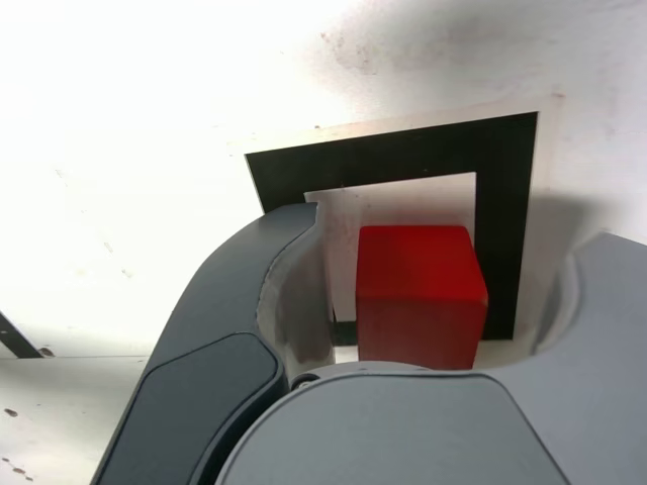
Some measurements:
what depth is the red cube @ (x=420, y=288) at
Answer:
Roughly 124 millimetres.
Kindly provide the distance between the surface at (x=199, y=406) and the red cube @ (x=420, y=288).
Answer:
Roughly 80 millimetres.
200 millimetres: is the surface at (x=217, y=269) farther than that from the camera? (yes/no)
Answer:
No.
Along the viewing direction, how far away is the surface at (x=518, y=254)?
Answer:
Roughly 153 millimetres.
What distance is the surface at (x=192, y=268) from the camera at?
Answer:
Roughly 180 millimetres.
Quick one: the surface at (x=148, y=105) or the surface at (x=199, y=406), which is farther out from the camera?
Answer:
The surface at (x=148, y=105).
Give an estimate of the distance between the surface at (x=303, y=70) and the surface at (x=148, y=105).
Answer:
Roughly 57 millimetres.
For this image, determine the depth of the surface at (x=303, y=70).
Answer:
Roughly 123 millimetres.
